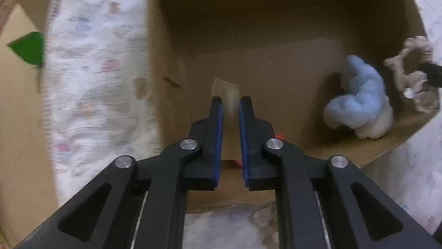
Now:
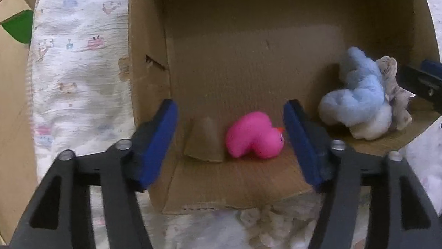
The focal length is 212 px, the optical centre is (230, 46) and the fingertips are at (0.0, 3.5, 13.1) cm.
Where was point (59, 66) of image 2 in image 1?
[76, 88]
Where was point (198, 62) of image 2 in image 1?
[208, 80]
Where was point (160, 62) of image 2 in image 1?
[176, 82]
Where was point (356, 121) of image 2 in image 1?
[360, 122]
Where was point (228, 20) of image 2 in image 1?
[233, 40]
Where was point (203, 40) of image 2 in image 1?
[211, 59]
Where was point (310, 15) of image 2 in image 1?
[309, 30]
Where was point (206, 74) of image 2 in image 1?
[216, 90]
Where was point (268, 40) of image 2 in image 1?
[272, 55]
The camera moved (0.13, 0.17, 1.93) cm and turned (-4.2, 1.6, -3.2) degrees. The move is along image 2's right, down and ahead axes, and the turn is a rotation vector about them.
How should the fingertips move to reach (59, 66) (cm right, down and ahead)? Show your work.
Match in image 1: (76, 88)
Lens distortion: too large to triangulate
Depth by eye ~ 19.3 cm
Right of the camera ~ -20.6 cm
Down from the camera ~ 2.4 cm
Offset = (right, down, depth) - fingertips = (-20.6, 2.4, 19.3) - (0.0, 3.5, 13.1) = (-20.6, -1.1, 6.2) cm
Is that point where the fingertips would close? no
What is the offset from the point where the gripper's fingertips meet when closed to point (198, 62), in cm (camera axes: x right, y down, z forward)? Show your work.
Match in image 1: (208, 80)
Lens distortion: small
Corrected for the turn = (208, 80) rotated by (4.2, -1.6, 3.2) degrees = (201, 63)
Parallax in x = 201 - 198 = 3 px, too small to triangulate
Depth by eye ~ 20.9 cm
Right of the camera = (x - centre x) * depth / focal length = (198 - 230) * 20.9 / 212 = -3.2 cm
Down from the camera = (y - centre y) * depth / focal length = (62 - 46) * 20.9 / 212 = 1.6 cm
Offset = (right, down, depth) - fingertips = (-3.2, 1.6, 20.9) - (0.0, 3.5, 13.1) = (-3.2, -1.9, 7.8) cm
Is that point where the fingertips would close? no
